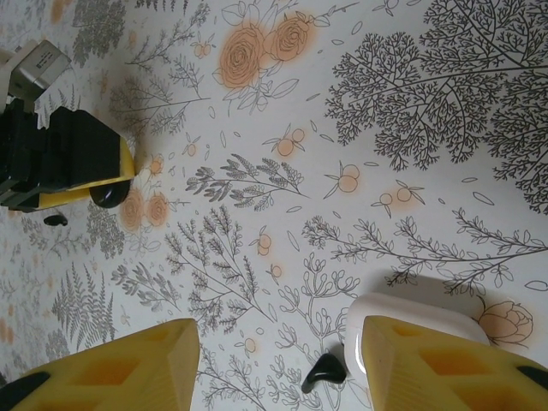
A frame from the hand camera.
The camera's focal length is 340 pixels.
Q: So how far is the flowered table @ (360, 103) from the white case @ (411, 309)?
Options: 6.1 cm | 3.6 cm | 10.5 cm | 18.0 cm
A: 10.5 cm
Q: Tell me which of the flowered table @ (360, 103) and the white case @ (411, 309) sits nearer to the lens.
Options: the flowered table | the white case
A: the white case
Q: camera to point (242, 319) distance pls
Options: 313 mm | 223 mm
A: 223 mm
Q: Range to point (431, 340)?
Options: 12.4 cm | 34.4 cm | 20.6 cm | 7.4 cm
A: 7.4 cm
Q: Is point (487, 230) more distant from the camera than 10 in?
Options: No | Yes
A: No
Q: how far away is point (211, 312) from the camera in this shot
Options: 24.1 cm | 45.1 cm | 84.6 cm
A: 24.1 cm
